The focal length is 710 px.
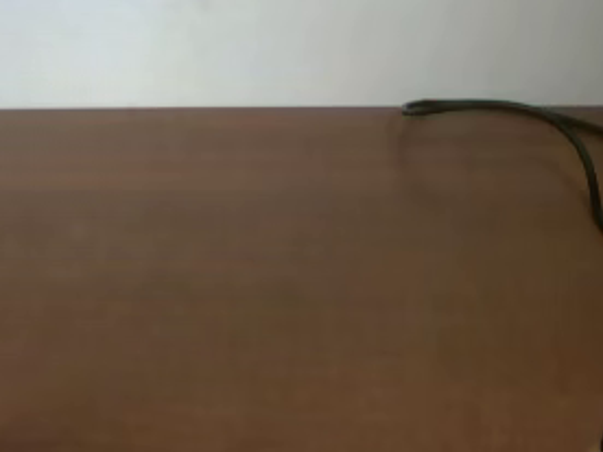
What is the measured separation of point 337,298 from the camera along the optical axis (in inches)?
15.74

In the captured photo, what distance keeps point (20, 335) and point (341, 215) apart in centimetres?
21.2

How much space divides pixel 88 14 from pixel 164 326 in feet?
1.078

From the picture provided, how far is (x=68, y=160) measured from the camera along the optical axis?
0.541 metres

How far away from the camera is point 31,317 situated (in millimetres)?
384

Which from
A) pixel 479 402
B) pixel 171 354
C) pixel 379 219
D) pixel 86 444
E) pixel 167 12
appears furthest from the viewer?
pixel 167 12

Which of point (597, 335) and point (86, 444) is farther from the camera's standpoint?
point (597, 335)

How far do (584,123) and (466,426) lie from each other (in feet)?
1.152

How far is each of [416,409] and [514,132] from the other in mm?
314

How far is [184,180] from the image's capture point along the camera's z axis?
51.2cm

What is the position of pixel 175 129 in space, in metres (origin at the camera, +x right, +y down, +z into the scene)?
(-0.106, -0.081, 0.585)

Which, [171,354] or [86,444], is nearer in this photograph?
[86,444]

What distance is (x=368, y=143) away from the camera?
1.844ft

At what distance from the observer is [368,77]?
61.2 centimetres

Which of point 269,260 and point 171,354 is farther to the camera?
point 269,260

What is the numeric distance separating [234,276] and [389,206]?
0.126m

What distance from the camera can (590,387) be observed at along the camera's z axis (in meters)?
0.344

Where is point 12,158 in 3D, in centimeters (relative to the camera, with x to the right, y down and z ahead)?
(-23.0, -5.4, 54.5)

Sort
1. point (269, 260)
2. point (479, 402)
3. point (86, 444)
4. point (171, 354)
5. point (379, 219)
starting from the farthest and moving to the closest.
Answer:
point (379, 219)
point (269, 260)
point (171, 354)
point (479, 402)
point (86, 444)

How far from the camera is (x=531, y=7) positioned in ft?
1.895

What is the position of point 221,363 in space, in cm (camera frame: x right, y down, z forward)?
(-4.0, 6.8, 35.6)

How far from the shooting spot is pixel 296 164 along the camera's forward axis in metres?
0.531

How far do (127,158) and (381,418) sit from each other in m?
0.308
